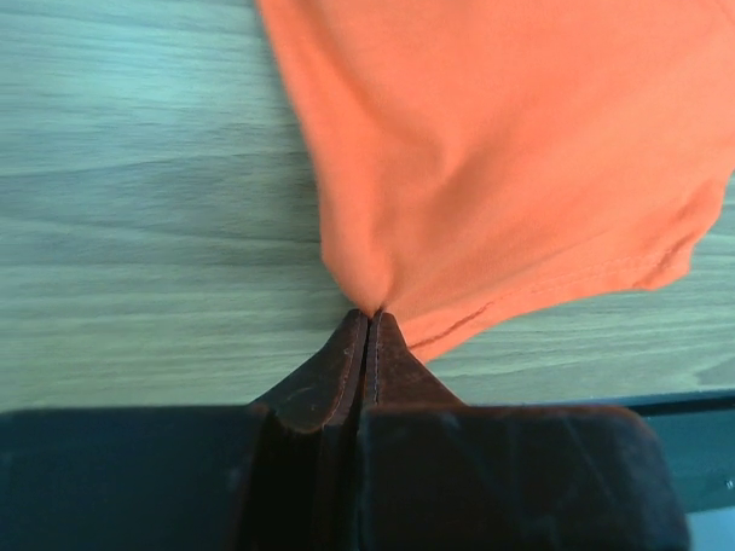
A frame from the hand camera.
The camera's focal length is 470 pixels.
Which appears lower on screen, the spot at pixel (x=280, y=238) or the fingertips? The fingertips are lower in the shot.
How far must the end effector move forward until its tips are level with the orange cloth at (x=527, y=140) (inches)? In the pointing direction, the distance still to close between the jaws and the orange cloth at (x=527, y=140) is 1.7 inches.
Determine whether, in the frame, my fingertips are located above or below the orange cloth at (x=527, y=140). In the frame, the fingertips are below the orange cloth at (x=527, y=140).
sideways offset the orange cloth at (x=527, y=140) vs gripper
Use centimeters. Compared with the fingertips, the orange cloth at (x=527, y=140) sits off to the side by 4.9 centimeters to the right.
